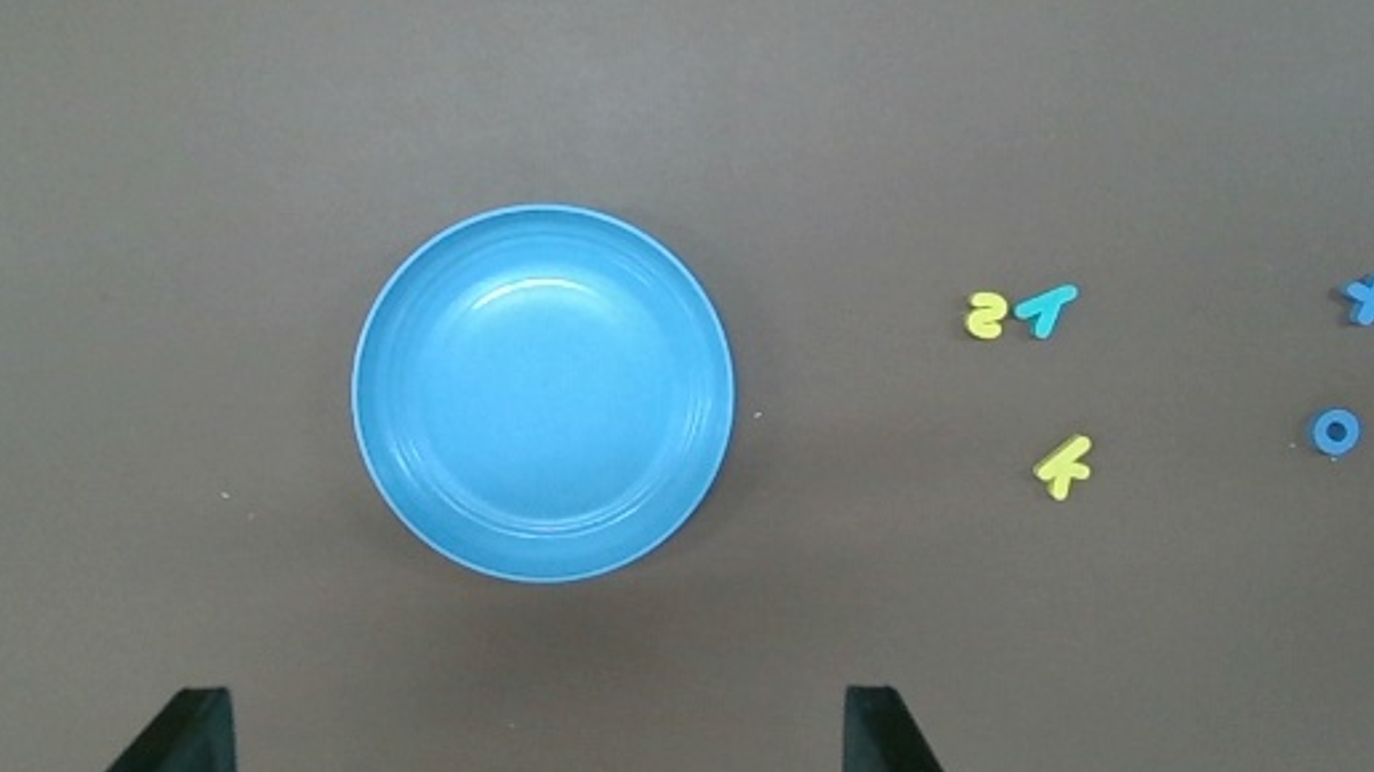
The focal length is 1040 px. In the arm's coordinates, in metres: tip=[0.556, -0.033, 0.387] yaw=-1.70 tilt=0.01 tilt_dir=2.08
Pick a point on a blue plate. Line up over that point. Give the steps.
Blue plate: at (541, 382)
Where the gripper would land: (594, 369)
Offset right in the image ≈ -0.028 m
Offset up in the image ≈ -0.007 m
Image right, in the arm's axes = (cos(yaw), sin(yaw)) = (cos(-1.70), sin(-1.70)) = (-0.129, -0.992)
Image up, in the arm's axes = (-sin(yaw), cos(yaw)) = (0.992, -0.129)
Move = offset right · image right + offset up · image up = -0.028 · (-0.129, -0.992) + (-0.007) · (0.992, -0.129) = (-0.003, 0.029) m
Goal = tip + move = (0.556, -0.033) + (-0.003, 0.029) = (0.553, -0.004) m
Length of the move = √((-0.003)² + 0.029²) = 0.029 m
Lined up to begin with (within 0.02 m)? 0.029 ≥ 0.02, so no
